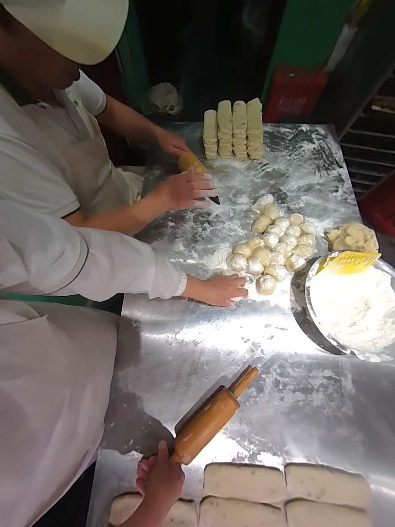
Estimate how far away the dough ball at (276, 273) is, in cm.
57.4
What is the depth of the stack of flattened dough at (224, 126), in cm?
74.0
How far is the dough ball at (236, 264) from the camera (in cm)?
58.3
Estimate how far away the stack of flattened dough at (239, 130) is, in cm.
74.0
